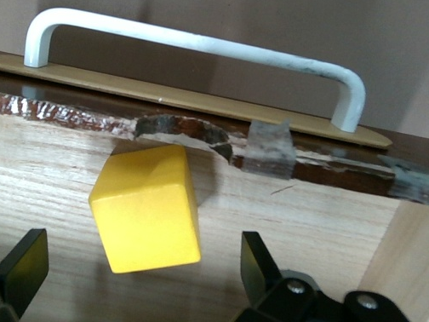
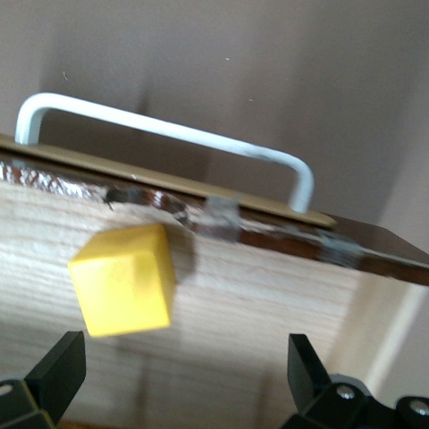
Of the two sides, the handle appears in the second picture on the left.
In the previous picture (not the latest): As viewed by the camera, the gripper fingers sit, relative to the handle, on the left.
